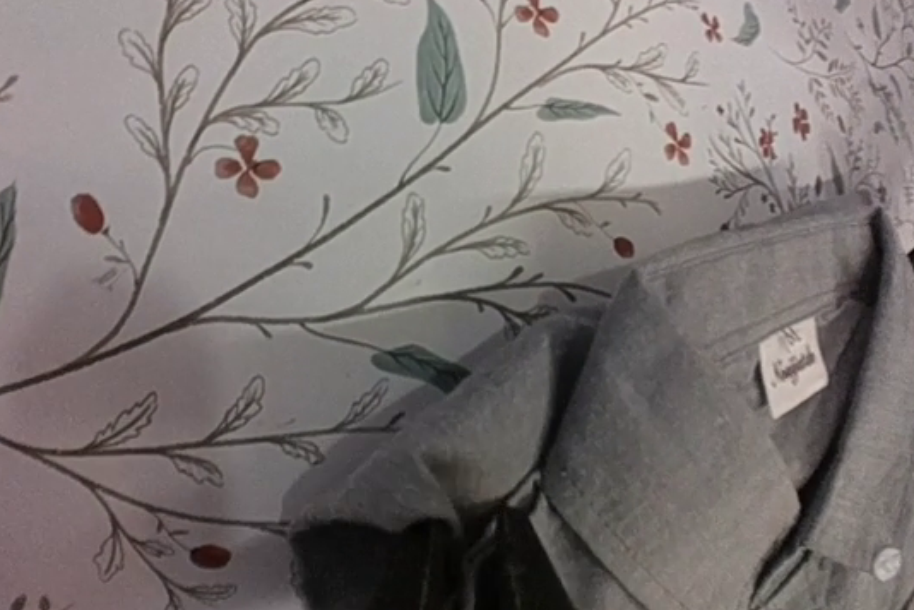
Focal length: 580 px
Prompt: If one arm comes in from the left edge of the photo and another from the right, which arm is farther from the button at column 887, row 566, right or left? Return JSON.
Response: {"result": "left"}

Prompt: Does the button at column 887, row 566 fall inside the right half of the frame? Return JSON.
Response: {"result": "yes"}

